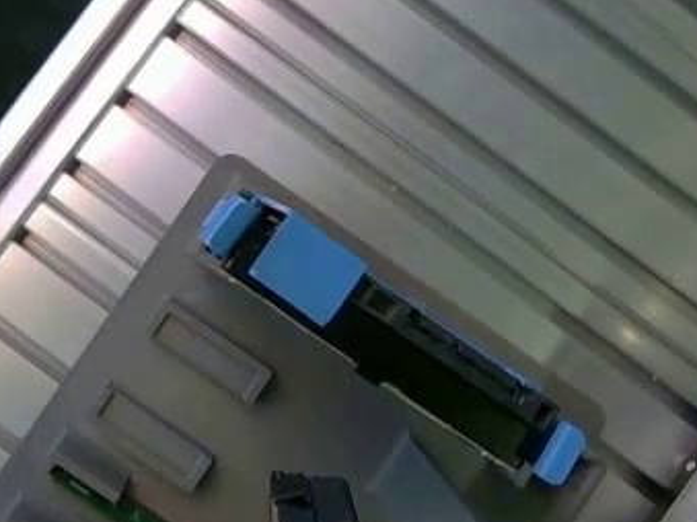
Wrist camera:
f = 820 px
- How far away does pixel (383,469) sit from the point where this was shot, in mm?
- 381 millimetres
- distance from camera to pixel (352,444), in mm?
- 379 millimetres
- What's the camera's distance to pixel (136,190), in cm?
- 37.0 centimetres
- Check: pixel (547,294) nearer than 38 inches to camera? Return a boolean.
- true
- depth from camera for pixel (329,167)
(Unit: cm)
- 38.0 centimetres
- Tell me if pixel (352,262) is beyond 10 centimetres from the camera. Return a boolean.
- true
